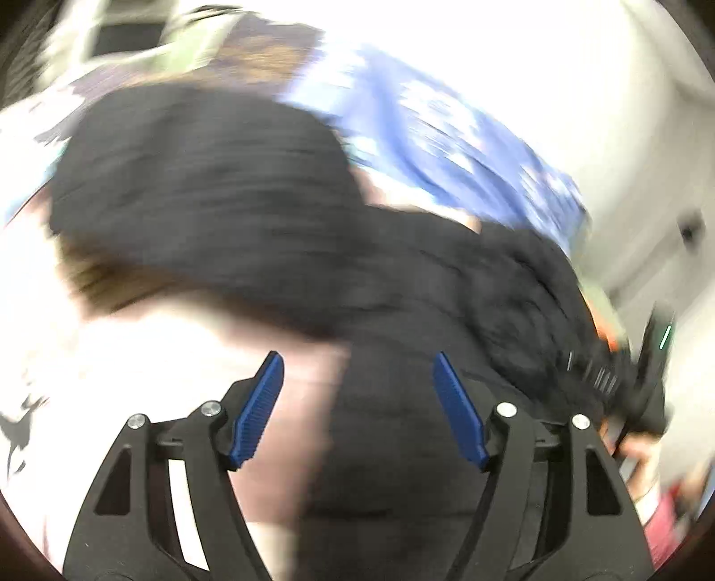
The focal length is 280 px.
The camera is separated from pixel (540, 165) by 0.95 metres.
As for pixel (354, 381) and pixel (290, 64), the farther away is pixel (290, 64).
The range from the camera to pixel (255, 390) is 0.08 metres.
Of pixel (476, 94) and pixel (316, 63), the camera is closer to pixel (316, 63).
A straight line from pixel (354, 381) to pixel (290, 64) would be 1.06 metres long.
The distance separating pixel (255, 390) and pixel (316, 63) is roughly 1.08 metres.
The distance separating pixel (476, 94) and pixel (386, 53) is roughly 0.42 metres.
